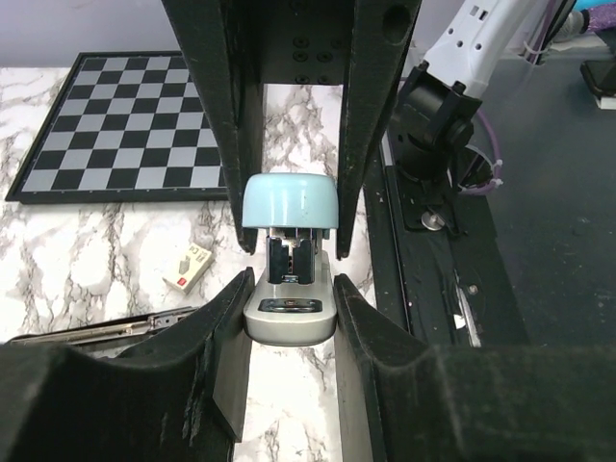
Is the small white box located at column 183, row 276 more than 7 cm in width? no
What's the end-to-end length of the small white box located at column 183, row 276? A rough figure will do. 6 cm
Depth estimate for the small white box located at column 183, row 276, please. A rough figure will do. 42 cm
